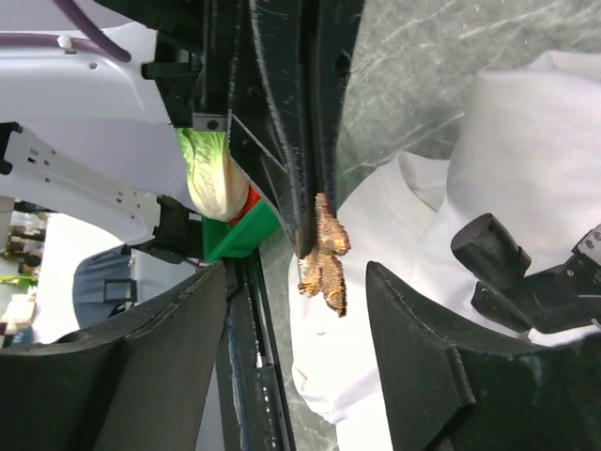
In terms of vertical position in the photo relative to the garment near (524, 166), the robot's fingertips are further down.
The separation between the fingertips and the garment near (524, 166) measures 12.5 centimeters.
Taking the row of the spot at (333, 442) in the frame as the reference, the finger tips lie above it.
